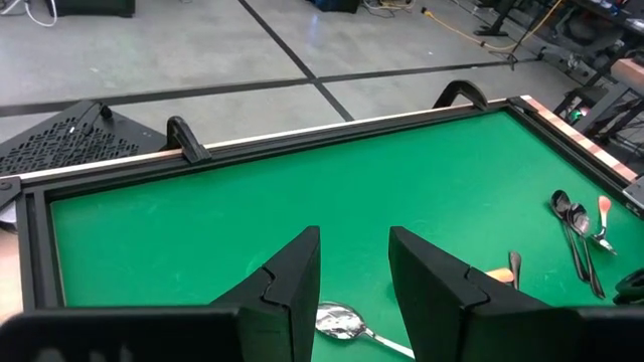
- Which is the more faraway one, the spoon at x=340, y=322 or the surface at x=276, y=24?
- The surface at x=276, y=24.
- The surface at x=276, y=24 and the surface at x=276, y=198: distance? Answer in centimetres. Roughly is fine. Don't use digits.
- Two hundred sixty centimetres.
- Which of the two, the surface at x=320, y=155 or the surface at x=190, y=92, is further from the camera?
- The surface at x=190, y=92.
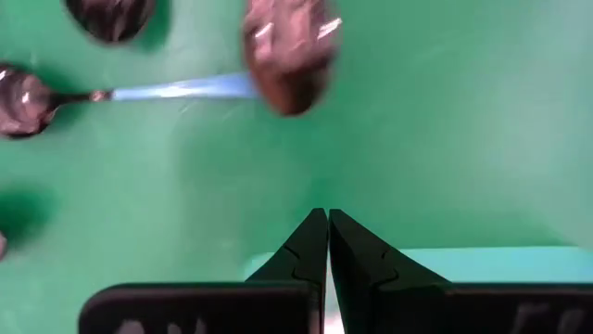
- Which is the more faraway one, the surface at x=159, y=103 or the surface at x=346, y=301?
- The surface at x=159, y=103.
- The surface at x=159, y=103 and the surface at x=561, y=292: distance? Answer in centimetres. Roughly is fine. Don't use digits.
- Fifteen centimetres.
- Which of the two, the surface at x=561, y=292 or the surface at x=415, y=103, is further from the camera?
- The surface at x=415, y=103.
